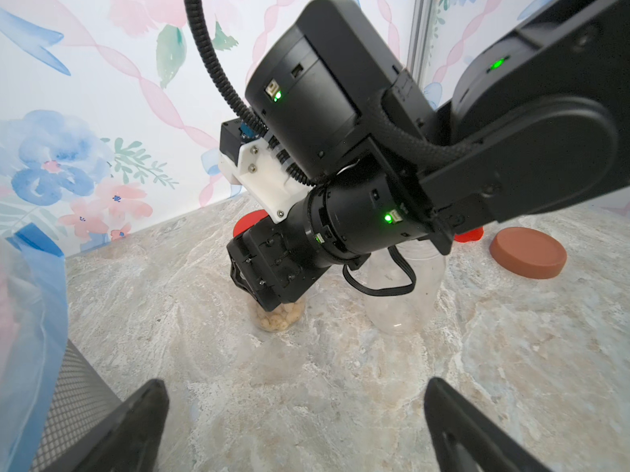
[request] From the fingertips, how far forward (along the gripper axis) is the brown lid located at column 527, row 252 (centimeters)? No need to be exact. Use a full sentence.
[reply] Ignoring sideways offset, the brown lid located at column 527, row 252 is ahead of the fingertips along the gripper's axis by 25 centimeters.
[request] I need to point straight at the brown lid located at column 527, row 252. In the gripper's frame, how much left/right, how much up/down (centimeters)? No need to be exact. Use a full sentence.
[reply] The in-plane displacement from the gripper axis to the brown lid located at column 527, row 252 amounts to 31 centimeters to the right and 9 centimeters down.
